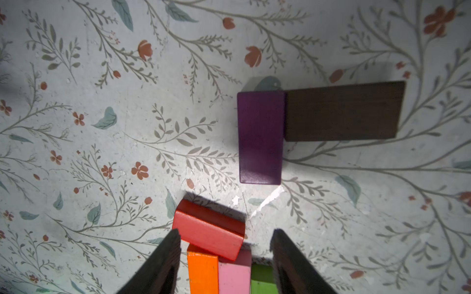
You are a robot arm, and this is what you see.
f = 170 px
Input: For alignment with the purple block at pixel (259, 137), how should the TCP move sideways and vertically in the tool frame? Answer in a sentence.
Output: Pointing the fingers straight at the purple block at pixel (259, 137) calls for a shift of 19mm to the right and 44mm up.
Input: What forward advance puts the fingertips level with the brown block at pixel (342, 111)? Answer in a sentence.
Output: Depth-wise, along the approach, the brown block at pixel (342, 111) lies in front of the fingers by 29mm.
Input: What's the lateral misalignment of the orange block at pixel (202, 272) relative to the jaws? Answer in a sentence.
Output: Compared with the fingertips, the orange block at pixel (202, 272) sits off to the side by 24mm to the left.
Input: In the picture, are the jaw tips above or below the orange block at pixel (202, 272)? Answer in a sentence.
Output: The jaw tips appear above the orange block at pixel (202, 272) in the picture.
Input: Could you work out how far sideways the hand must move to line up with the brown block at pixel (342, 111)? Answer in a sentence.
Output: Measured sideways from the fingers, the position of the brown block at pixel (342, 111) is 64mm to the right.
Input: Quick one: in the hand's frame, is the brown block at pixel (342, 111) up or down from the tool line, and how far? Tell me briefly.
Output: Go 61mm up.
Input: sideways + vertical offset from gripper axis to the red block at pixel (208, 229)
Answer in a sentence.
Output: It's 17mm to the left and 31mm down in the gripper's frame.
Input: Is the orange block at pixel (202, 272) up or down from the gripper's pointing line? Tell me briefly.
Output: You'd move down.
